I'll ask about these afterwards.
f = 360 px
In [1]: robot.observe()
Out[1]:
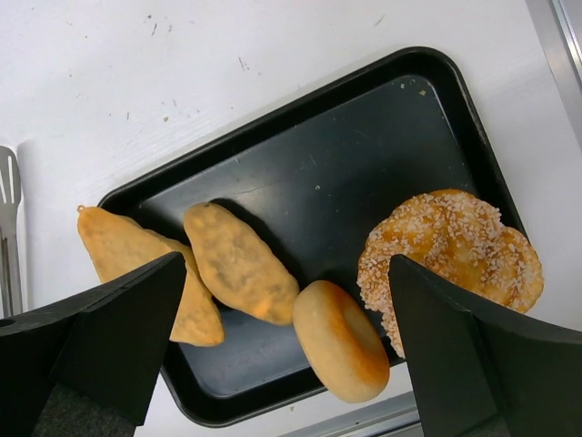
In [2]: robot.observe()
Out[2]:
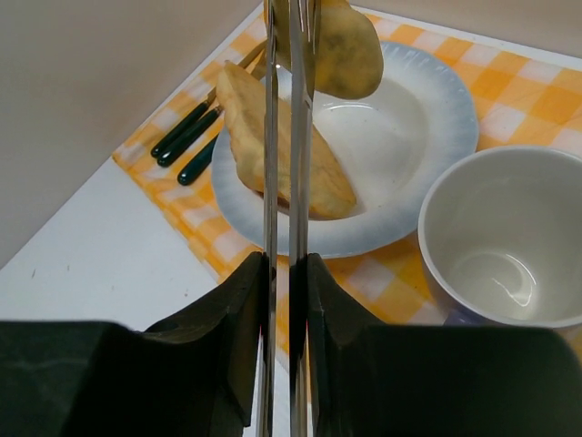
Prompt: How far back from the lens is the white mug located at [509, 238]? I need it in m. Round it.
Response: 0.21 m

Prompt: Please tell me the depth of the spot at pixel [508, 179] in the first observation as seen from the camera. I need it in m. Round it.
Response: 0.31 m

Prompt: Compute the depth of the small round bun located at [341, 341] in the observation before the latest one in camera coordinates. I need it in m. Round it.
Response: 0.26 m

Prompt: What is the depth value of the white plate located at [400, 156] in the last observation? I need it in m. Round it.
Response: 0.28 m

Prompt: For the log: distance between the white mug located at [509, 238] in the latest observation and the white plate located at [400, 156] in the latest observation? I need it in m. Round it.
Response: 0.11 m

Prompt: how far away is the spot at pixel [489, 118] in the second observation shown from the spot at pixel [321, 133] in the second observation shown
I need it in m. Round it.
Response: 0.13 m

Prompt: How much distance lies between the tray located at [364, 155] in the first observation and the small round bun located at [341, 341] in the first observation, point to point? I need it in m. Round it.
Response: 0.16 m

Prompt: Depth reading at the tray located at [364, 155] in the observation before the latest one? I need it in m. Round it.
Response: 0.31 m

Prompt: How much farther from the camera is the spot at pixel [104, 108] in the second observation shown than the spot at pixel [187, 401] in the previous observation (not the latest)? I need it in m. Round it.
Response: 0.06 m

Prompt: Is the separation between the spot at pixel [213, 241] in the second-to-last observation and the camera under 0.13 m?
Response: No

